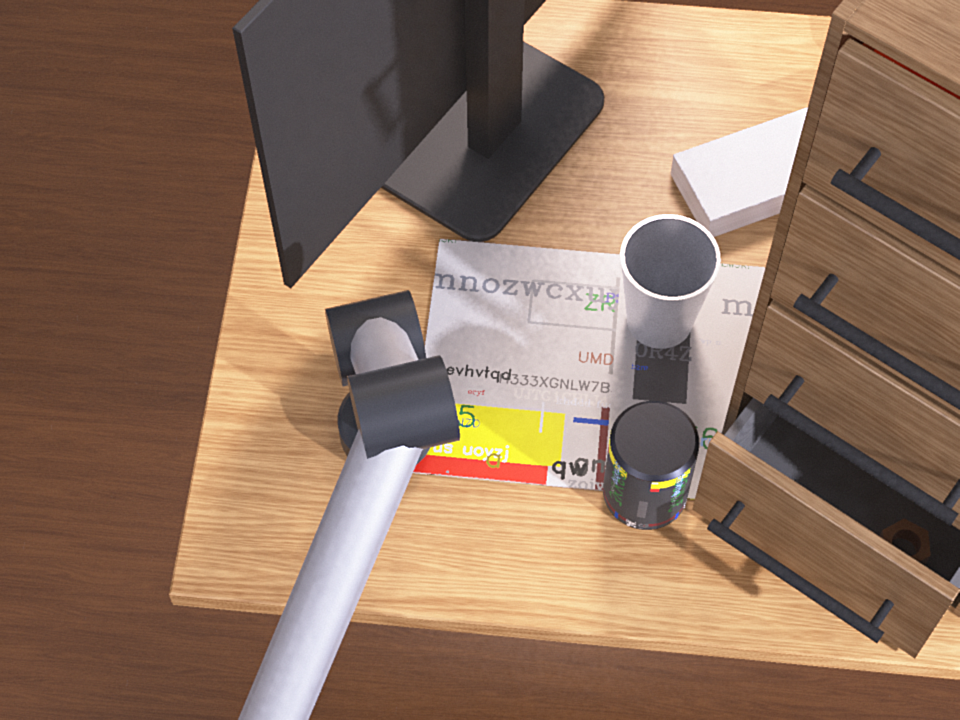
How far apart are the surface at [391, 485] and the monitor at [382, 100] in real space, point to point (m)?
0.38

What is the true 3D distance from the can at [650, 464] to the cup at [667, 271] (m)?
0.24

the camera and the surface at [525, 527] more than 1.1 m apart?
Yes.

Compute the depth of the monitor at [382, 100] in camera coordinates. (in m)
1.51

